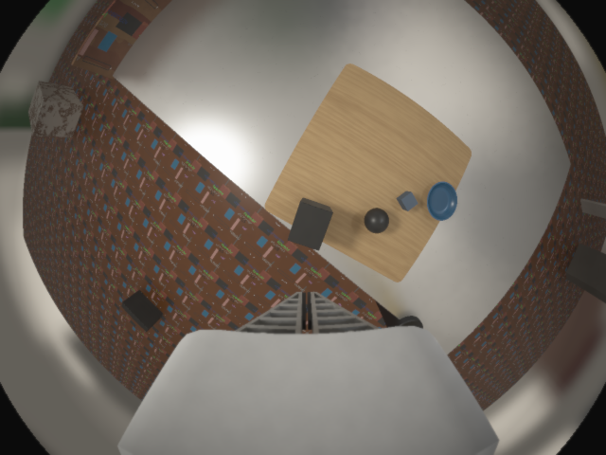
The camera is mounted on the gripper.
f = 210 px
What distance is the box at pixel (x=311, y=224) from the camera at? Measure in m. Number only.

0.344

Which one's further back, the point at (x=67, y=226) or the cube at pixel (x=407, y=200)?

point at (x=67, y=226)

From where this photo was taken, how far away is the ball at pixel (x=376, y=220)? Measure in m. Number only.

0.366

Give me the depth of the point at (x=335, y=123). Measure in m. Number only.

0.376

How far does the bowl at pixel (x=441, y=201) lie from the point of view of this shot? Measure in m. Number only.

0.391

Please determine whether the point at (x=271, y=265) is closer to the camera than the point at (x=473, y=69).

No.

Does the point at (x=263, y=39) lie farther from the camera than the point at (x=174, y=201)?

No.

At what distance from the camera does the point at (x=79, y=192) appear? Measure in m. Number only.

1.186

